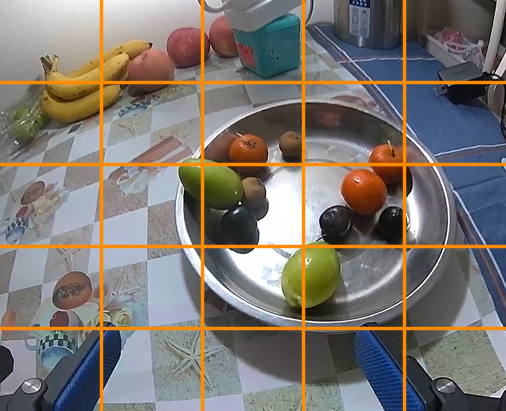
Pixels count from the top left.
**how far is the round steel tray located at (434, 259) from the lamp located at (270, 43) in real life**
Roughly 32.2 cm.

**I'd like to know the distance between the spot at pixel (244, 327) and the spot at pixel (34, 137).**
Roughly 52.5 cm.

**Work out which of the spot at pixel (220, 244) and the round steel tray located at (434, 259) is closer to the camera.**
The round steel tray located at (434, 259).

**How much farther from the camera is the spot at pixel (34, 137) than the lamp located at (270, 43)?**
Roughly 8.4 cm.

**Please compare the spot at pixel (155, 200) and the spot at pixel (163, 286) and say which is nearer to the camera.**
The spot at pixel (163, 286).

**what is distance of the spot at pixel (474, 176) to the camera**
Roughly 25.2 cm.

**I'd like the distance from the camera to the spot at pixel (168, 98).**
Roughly 39.6 cm.

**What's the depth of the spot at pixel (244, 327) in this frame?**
Roughly 19.9 cm.

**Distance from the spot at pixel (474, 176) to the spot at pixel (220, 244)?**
Roughly 28.2 cm.

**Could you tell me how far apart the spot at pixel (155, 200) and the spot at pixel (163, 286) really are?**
Roughly 9.6 cm.

